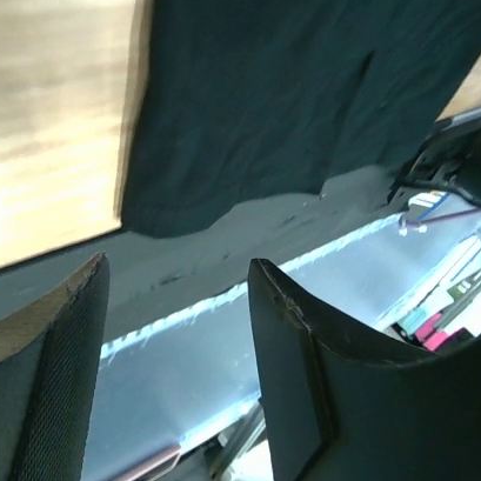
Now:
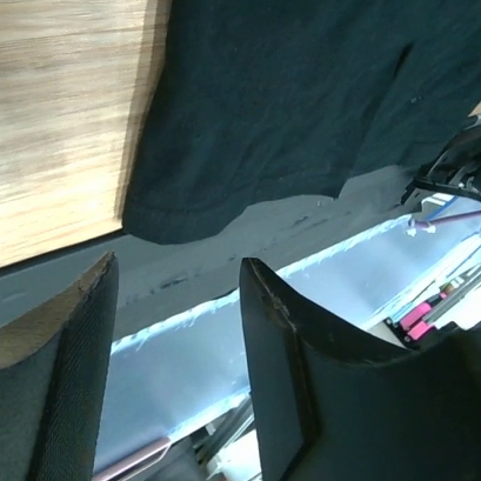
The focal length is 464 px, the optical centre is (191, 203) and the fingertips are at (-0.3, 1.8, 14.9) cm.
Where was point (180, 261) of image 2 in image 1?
[176, 258]
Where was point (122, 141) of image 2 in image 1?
[117, 146]
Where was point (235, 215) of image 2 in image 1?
[223, 213]
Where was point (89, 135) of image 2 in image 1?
[88, 142]
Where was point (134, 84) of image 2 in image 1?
[124, 95]
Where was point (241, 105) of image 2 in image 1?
[220, 111]
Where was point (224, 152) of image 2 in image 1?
[207, 153]
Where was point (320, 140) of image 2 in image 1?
[297, 142]
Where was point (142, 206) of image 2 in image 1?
[137, 205]
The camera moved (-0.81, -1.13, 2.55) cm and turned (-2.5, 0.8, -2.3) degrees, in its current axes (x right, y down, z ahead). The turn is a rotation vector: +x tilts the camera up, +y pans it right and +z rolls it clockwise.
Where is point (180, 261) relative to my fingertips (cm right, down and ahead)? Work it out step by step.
Same point in image 1: (176, 258)
Lens distortion: small
Without the rotation = (176, 258) rotated by (2.5, -0.8, 2.3) degrees = (168, 237)
Disparity in y = 237 − 261 = -24 px
Pixels from centre = 237 − 203 = 34 px
Depth = (focal length × move down − pixels from centre × move ahead) / disparity = (464 × (-1.13) − 34 × 2.55) / (-24) = (-524.32 − 86.7) / (-24) = -611.02 / (-24) = 25.5 cm
Right of the camera = (x − centre x) × depth / focal length = (180 − 191) × 25.5 / 464 = -0.6 cm
Down from the camera = (y − centre y) × depth / focal length = (261 − 203) × 25.5 / 464 = 3.2 cm
From the fingertips = (right, down, depth) − fingertips = (-0.6, 3.2, 25.5) − (-0.3, 1.8, 14.9) = (-0.3, 1.4, 10.6) cm
Between the fingers? no
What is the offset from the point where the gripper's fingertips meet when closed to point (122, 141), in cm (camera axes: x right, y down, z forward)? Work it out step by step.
Same point in image 1: (117, 146)
Lens distortion: small
Without the rotation = (117, 146) rotated by (2.5, -0.8, 2.3) degrees = (113, 122)
Disparity in y = 122 − 141 = -19 px
Pixels from centre = 122 − 203 = -81 px
Depth = (focal length × move down − pixels from centre × move ahead) / disparity = (464 × (-1.13) − (-81) × 2.55) / (-19) = (-524.32 − (-206.55)) / (-19) = -317.77 / (-19) = 16.7 cm
Right of the camera = (x − centre x) × depth / focal length = (122 − 191) × 16.7 / 464 = -2.5 cm
Down from the camera = (y − centre y) × depth / focal length = (141 − 203) × 16.7 / 464 = -2.2 cm
From the fingertips = (right, down, depth) − fingertips = (-2.5, -2.2, 16.7) − (-0.3, 1.8, 14.9) = (-2.2, -4.0, 1.8) cm
Between the fingers? no
